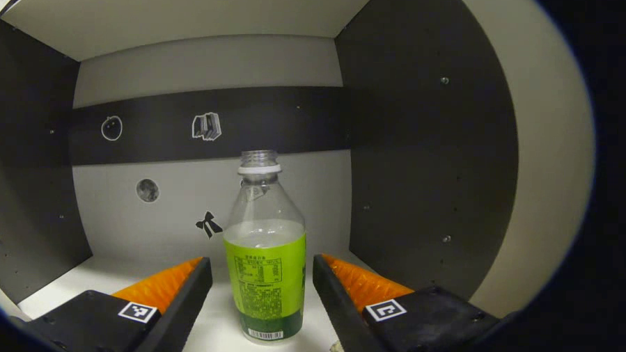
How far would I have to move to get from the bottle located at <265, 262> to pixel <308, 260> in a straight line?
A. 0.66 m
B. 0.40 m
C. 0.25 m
C
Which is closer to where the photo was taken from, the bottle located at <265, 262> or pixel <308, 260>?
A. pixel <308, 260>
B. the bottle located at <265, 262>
B
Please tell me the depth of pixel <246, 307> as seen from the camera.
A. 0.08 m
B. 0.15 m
B
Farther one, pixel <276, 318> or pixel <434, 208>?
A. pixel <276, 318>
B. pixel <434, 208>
B
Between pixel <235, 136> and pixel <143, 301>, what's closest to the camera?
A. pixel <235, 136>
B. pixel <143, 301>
B
